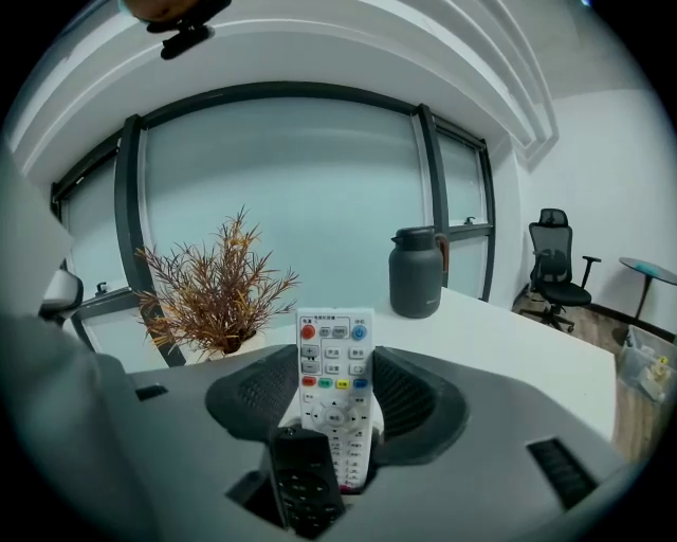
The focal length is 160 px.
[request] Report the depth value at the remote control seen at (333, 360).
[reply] around 10.2 centimetres
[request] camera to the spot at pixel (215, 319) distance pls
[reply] around 18.3 centimetres
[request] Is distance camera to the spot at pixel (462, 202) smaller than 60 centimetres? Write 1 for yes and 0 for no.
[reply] 0
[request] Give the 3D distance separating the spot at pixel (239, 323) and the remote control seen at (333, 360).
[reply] around 17.2 centimetres
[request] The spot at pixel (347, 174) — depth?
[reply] around 73.3 centimetres
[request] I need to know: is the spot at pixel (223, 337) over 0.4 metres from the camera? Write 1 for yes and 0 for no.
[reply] 0
